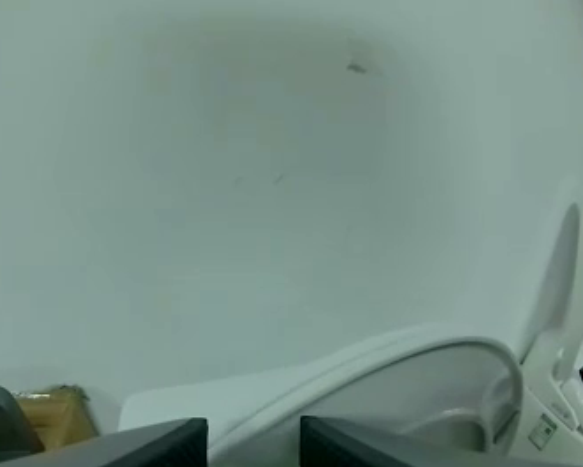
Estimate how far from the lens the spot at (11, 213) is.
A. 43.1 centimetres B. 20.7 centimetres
B
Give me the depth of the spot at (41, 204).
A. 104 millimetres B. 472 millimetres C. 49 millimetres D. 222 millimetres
D
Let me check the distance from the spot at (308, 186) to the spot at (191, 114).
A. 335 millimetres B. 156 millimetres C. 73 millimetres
B
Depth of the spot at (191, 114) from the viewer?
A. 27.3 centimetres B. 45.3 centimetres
A
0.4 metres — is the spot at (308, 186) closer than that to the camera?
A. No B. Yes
B
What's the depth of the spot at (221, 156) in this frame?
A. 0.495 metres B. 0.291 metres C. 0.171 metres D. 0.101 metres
B
